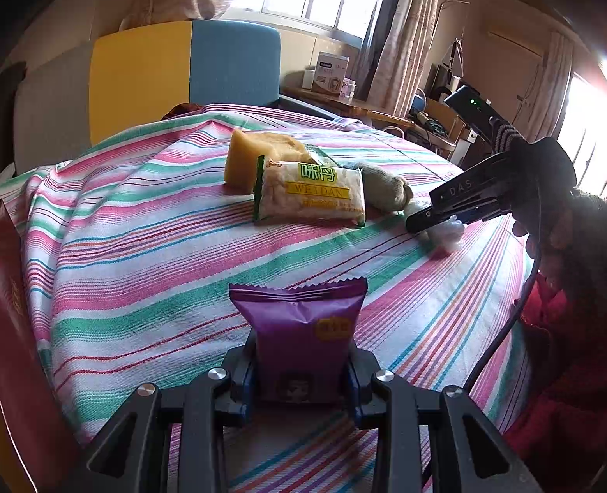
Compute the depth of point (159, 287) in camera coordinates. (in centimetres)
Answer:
12.4 cm
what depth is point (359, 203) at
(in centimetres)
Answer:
21.2 cm
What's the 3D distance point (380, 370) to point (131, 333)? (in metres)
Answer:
0.122 m
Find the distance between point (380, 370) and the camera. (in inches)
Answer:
2.9 in
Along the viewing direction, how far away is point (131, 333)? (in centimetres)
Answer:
9.6 cm
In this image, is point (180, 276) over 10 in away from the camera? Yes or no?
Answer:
No
